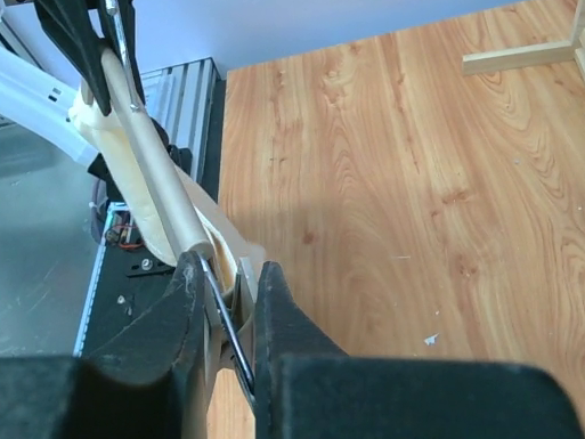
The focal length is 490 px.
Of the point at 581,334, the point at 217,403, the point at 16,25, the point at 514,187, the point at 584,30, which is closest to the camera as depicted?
the point at 217,403

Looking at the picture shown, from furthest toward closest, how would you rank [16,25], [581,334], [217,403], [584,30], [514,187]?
[16,25], [584,30], [514,187], [581,334], [217,403]

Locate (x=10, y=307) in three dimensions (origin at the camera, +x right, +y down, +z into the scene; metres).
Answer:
(-0.363, 0.113, 0.609)

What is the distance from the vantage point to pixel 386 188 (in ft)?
1.90

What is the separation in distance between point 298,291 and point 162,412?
48.6 cm

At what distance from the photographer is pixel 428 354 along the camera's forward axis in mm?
464

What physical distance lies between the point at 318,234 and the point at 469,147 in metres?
0.20

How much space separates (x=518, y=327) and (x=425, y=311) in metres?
0.08

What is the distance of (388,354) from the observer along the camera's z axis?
1.549ft

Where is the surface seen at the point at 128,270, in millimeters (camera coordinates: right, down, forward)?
(-202, 63, 590)

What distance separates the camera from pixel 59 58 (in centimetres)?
77.1

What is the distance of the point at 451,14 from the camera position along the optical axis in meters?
0.76

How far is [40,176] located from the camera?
74.7cm

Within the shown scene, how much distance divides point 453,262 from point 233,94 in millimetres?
422

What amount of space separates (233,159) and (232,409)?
575 mm

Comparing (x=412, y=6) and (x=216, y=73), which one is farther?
(x=216, y=73)

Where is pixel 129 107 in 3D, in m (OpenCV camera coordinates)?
(-0.077, -0.053, 0.226)

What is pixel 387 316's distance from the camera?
1.617ft

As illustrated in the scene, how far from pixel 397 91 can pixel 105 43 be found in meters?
0.48

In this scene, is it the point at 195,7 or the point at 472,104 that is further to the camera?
the point at 195,7

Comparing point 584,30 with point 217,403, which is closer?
point 217,403

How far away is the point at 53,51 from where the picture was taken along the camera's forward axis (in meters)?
0.76

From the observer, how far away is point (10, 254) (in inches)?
26.13
